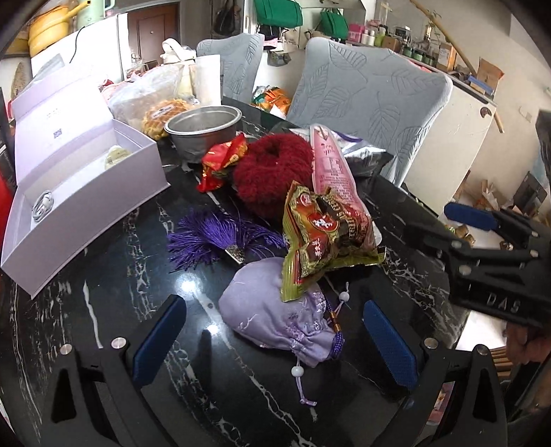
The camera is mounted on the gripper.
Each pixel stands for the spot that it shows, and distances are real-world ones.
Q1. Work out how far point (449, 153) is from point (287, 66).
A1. 1.690 meters

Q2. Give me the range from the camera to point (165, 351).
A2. 0.076 meters

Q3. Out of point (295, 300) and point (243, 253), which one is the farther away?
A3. point (243, 253)

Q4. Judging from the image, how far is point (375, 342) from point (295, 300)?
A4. 0.049 meters

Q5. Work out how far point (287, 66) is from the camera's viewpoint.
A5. 1.778 meters

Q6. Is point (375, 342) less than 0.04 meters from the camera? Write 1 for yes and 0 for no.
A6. 0

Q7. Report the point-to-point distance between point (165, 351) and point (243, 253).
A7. 0.098 meters

